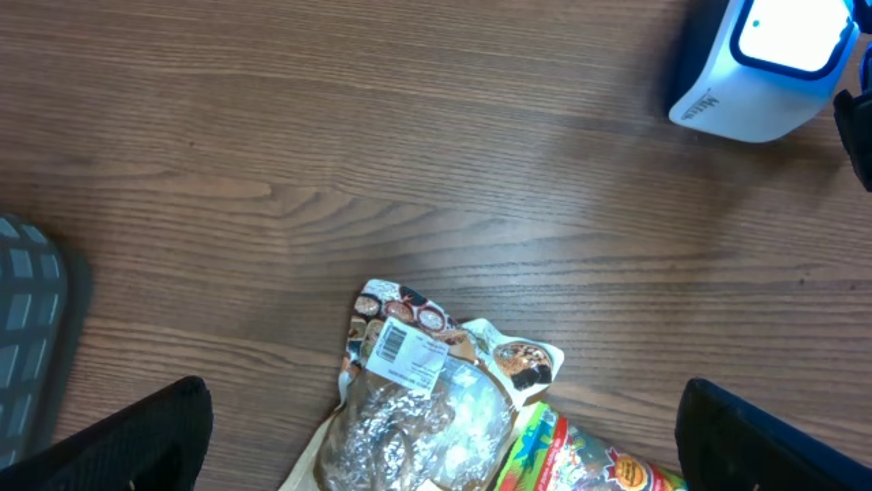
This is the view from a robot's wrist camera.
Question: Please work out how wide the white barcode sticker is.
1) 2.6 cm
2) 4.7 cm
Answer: 2)

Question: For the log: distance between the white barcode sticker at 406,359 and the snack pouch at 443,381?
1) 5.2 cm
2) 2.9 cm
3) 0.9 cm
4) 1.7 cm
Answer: 2)

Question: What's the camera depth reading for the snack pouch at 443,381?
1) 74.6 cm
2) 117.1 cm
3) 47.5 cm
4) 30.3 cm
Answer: 4)

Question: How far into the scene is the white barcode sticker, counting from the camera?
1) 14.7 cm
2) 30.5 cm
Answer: 2)

